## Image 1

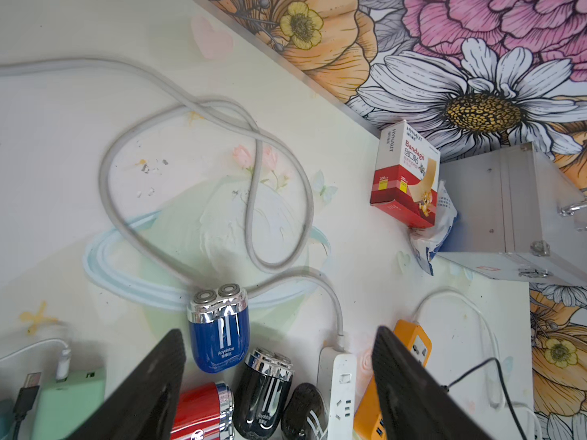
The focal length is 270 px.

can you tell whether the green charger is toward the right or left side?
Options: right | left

left

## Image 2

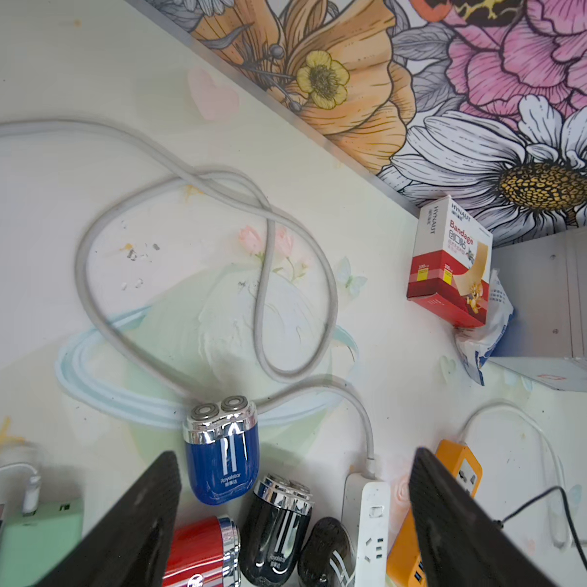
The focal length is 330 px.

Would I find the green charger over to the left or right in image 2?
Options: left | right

left

